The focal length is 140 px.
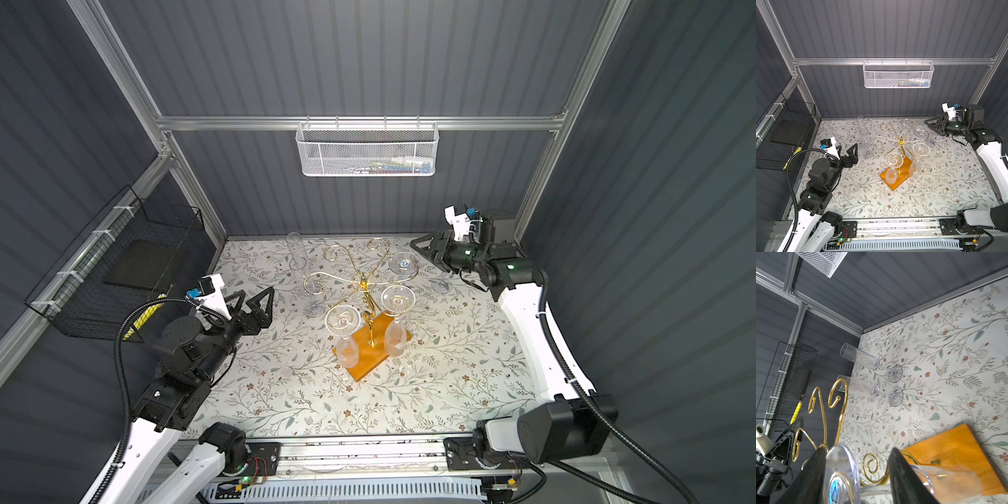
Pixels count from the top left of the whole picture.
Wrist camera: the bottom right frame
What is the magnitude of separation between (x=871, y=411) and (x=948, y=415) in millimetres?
322

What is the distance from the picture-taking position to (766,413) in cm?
59.6

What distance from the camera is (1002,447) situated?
32.9 cm

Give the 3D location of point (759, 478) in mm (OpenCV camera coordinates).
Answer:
(-336, 260, 339)

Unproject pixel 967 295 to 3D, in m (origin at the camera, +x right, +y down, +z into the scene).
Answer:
(0.242, -0.226, 0.459)

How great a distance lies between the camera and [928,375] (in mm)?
483

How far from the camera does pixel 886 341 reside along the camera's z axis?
685 mm

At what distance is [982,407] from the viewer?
0.367m

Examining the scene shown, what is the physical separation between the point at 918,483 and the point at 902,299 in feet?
2.092

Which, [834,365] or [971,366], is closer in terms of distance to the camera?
[971,366]

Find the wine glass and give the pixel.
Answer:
(840, 470)

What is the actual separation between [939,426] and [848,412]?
0.501 meters

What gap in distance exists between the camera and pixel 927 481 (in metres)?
0.198

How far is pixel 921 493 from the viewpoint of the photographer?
6.5 centimetres

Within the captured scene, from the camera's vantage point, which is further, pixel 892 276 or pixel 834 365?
pixel 834 365

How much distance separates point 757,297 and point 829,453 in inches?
32.00

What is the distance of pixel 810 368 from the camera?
72.7 cm

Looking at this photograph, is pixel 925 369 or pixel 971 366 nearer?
pixel 971 366
